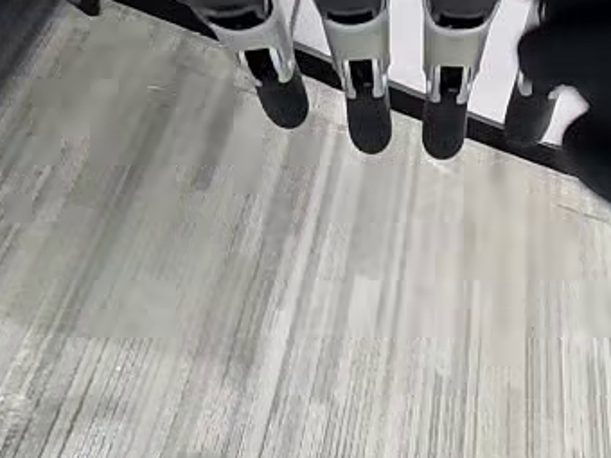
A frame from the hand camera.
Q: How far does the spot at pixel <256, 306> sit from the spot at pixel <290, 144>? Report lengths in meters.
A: 0.232
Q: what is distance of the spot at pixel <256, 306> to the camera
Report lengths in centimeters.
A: 68.4
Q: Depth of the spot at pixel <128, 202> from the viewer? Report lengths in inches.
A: 27.8
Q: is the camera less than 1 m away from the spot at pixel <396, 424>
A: Yes
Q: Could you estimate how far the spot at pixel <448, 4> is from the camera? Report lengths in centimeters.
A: 11.6
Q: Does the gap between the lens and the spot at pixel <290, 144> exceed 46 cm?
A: Yes
